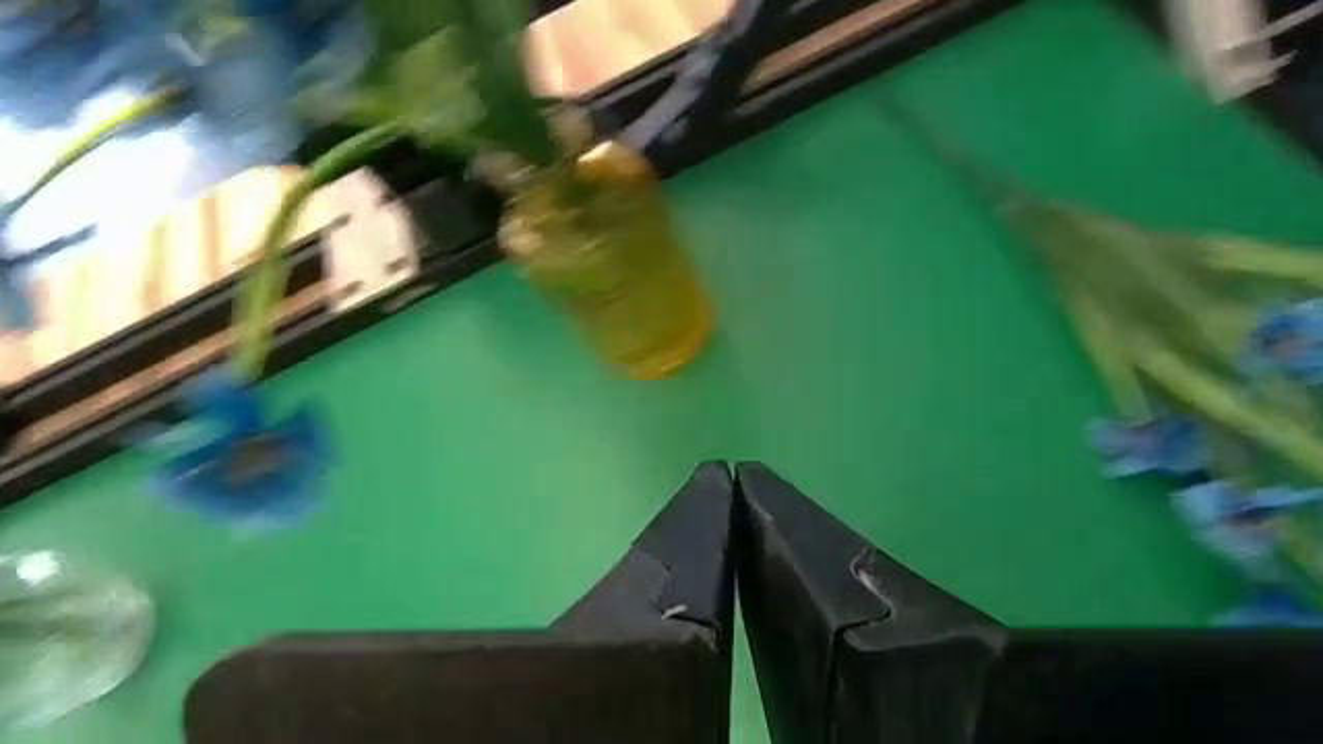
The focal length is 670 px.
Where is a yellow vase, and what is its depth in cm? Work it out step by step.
Pixel: (590, 240)
Edges: (545, 294), (674, 238)
Size in the image = √((674 − 545)² + (294 − 238)²) = 141 px
Physical size ≈ 5.5 cm
Depth = focal length × physical size / size in the image = 670 × 5.5 / 141 = 26.1 cm
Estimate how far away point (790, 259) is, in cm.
33.1
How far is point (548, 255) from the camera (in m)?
0.239
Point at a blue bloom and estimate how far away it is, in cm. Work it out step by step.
Pixel: (1154, 445)
Edges: (1147, 421), (1149, 472)
Size in the image = √((1149 − 1147)² + (472 − 421)²) = 51 px
Physical size ≈ 1.9 cm
Depth = focal length × physical size / size in the image = 670 × 1.9 / 51 = 25.0 cm
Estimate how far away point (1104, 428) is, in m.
0.258
